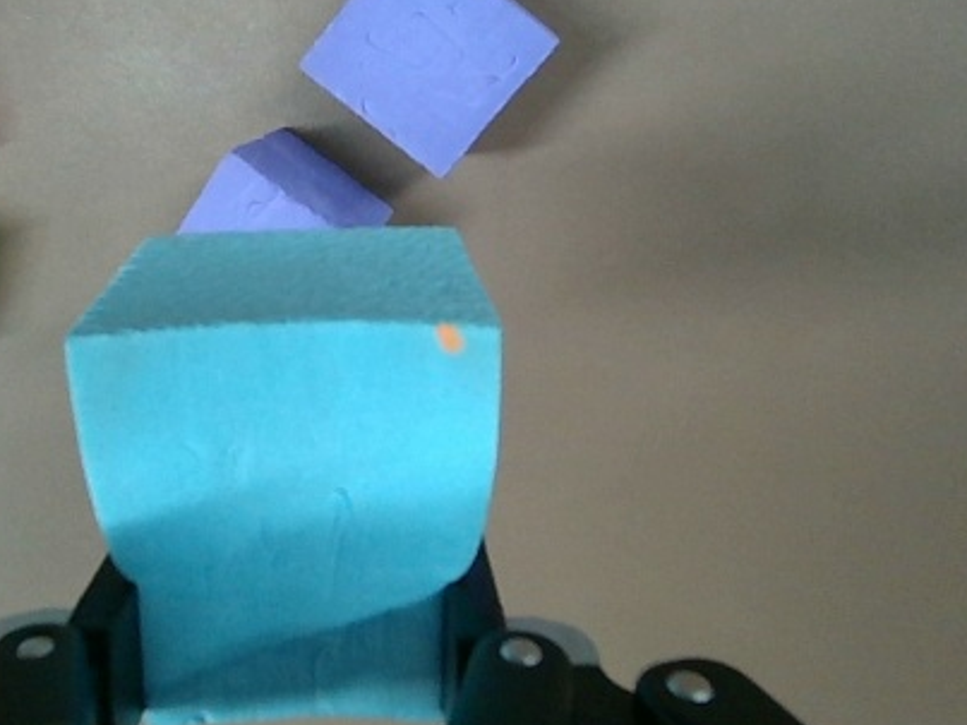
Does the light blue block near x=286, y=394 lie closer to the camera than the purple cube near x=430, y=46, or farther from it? Closer
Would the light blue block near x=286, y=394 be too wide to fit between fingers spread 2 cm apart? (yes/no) Yes
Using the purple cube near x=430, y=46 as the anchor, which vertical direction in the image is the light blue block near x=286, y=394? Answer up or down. Down
